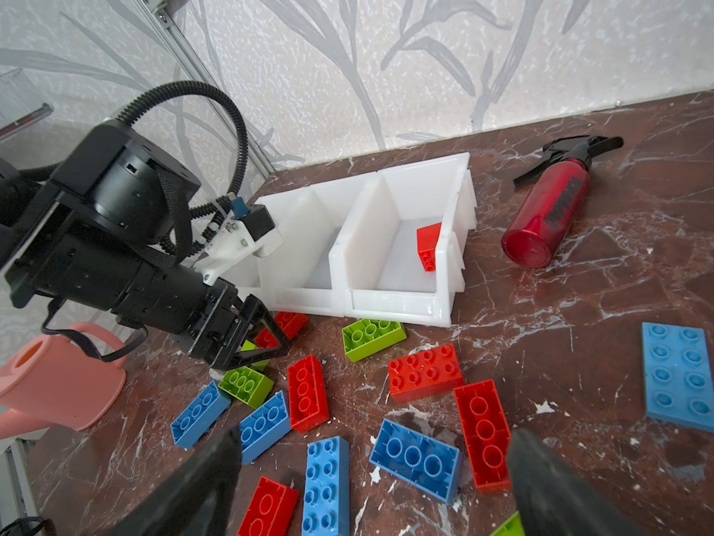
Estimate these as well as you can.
> If I'm looking through this camera, how far away is pixel 28,404?
(a) 20.2cm
(b) 43.0cm
(c) 9.5cm
(d) 4.4cm
(b)
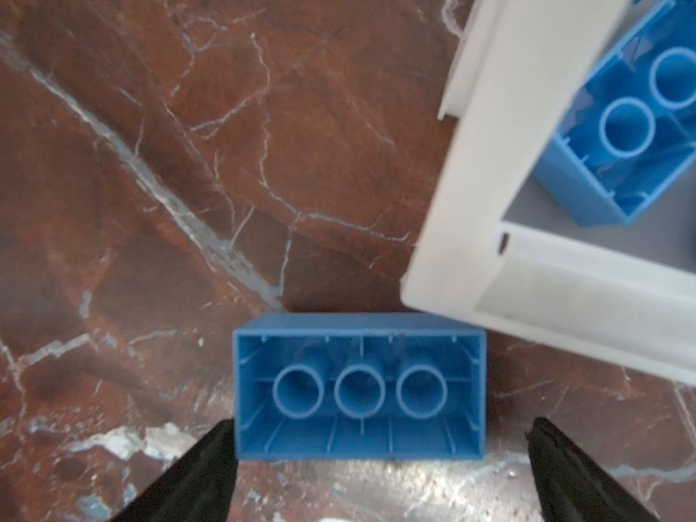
> If I'm looking through this camera, how far away is pixel 179,204?
(a) 17.2cm
(b) 11.0cm
(c) 26.8cm
(b)
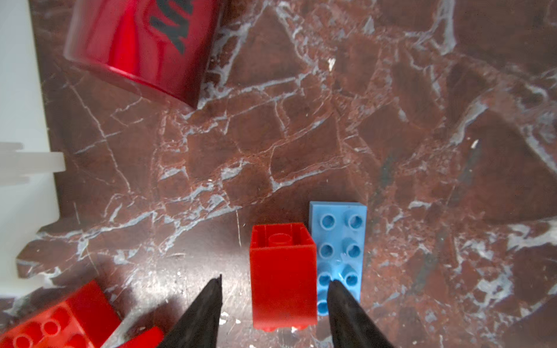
> If I'm looking through this camera, how far away is pixel 168,129?
(a) 1.4cm
(b) 2.8cm
(c) 11.4cm
(d) 5.7cm
(c)
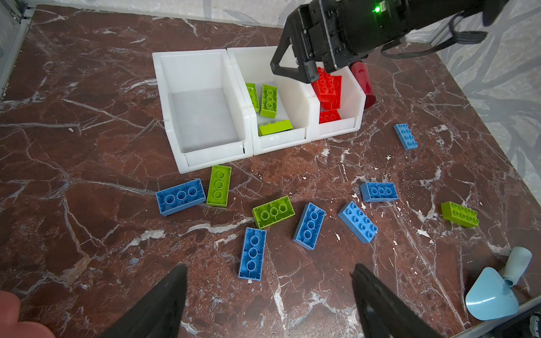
> If I'm looking through this camera, how far away is pixel 210,221?
(a) 19.6cm
(b) 30.1cm
(b)
